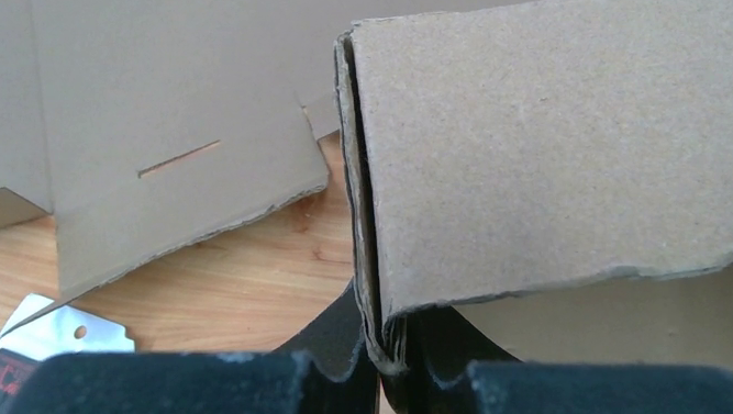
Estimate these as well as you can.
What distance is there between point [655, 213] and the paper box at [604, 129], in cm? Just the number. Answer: 1.8
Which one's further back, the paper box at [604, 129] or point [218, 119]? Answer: point [218, 119]
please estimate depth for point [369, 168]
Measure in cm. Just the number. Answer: 8.8
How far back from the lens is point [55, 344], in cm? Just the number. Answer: 28.5
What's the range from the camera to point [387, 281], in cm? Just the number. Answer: 8.0
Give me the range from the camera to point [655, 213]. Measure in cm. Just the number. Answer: 8.0
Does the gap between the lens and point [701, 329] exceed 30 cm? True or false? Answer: false
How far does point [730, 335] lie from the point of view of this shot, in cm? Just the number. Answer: 21.6
